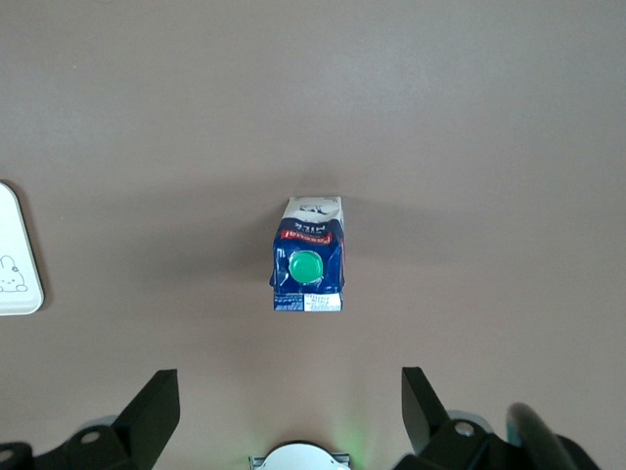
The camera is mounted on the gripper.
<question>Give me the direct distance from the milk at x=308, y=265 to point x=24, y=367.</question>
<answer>61.4 cm</answer>
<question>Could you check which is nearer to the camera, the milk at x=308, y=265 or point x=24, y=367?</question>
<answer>the milk at x=308, y=265</answer>
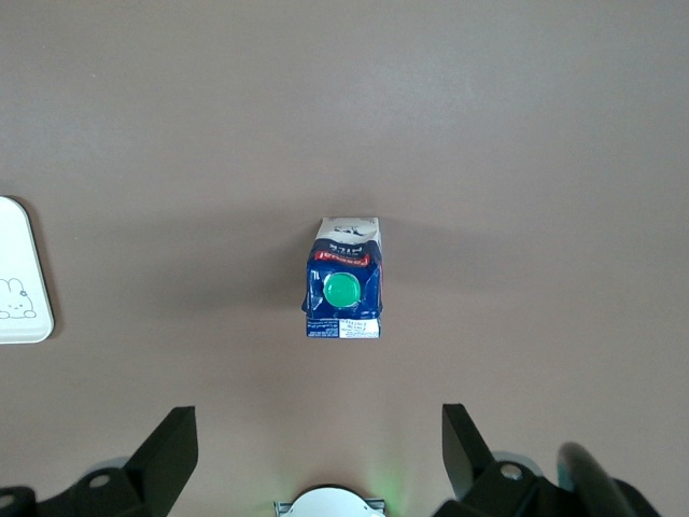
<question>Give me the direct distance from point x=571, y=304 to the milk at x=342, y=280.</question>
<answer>39.3 cm</answer>
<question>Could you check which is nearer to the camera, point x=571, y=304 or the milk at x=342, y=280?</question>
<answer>the milk at x=342, y=280</answer>
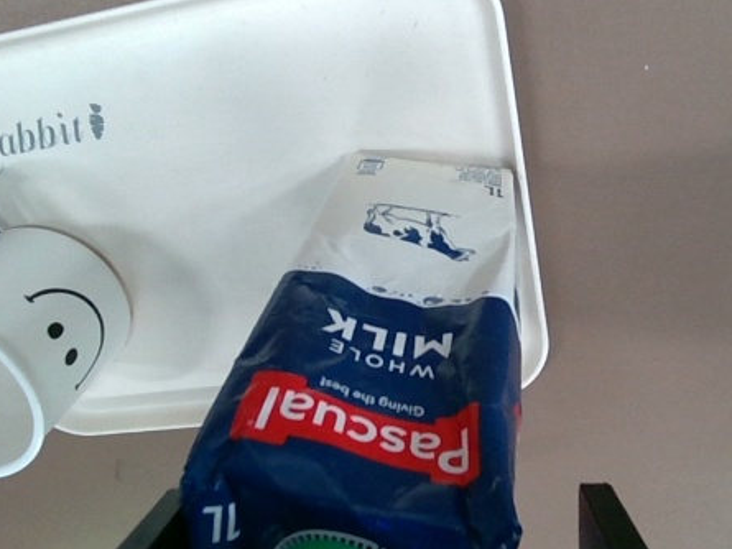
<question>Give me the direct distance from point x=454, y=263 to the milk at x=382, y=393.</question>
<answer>6.6 cm</answer>
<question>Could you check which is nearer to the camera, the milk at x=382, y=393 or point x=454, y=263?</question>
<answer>the milk at x=382, y=393</answer>
